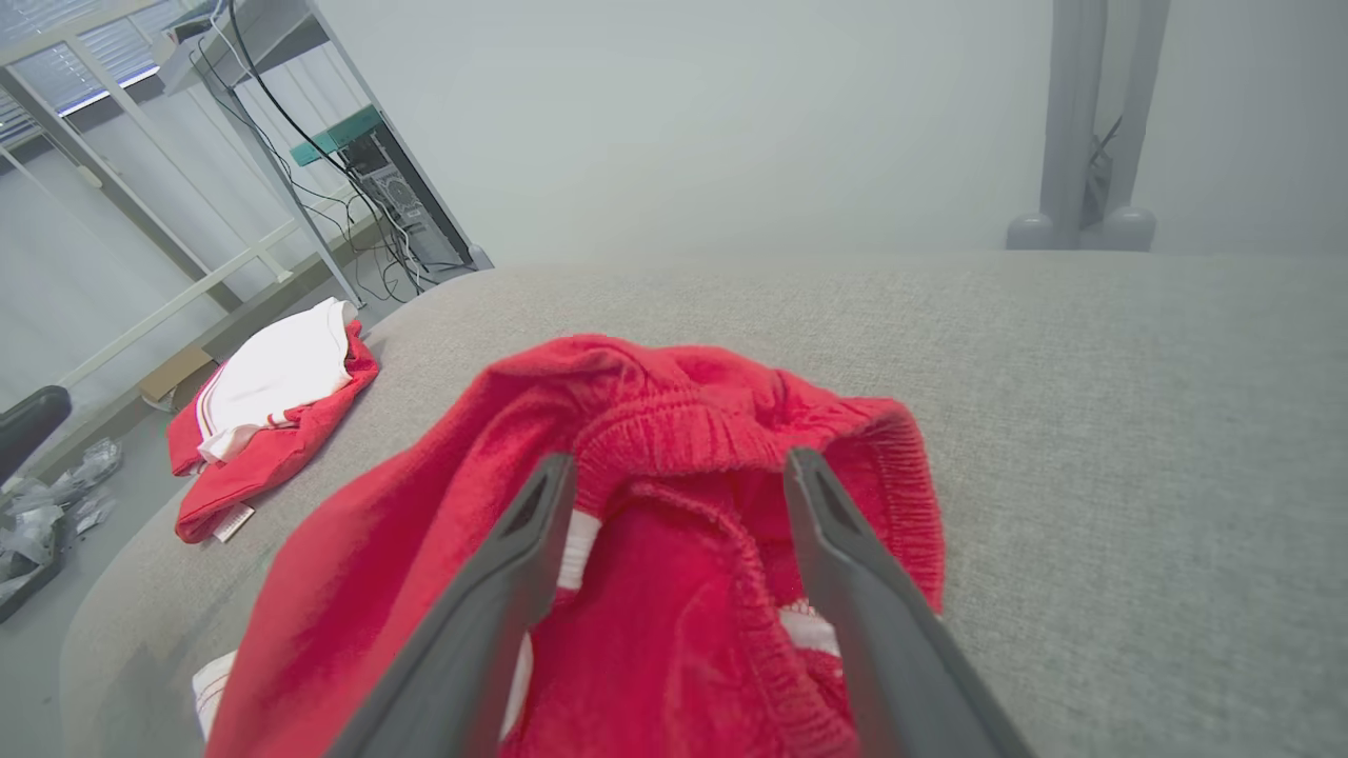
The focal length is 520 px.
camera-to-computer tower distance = 1.555 m.
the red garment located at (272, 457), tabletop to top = 0.022 m.
